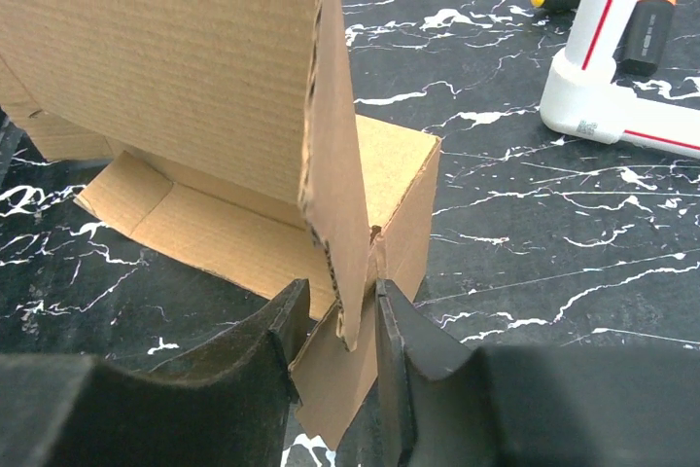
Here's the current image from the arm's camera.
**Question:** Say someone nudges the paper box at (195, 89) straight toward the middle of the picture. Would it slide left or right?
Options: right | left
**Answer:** right

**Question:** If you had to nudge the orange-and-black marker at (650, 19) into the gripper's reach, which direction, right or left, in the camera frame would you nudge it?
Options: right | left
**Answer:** left

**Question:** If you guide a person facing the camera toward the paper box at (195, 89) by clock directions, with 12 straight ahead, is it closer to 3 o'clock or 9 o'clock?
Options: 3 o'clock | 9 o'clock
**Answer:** 3 o'clock

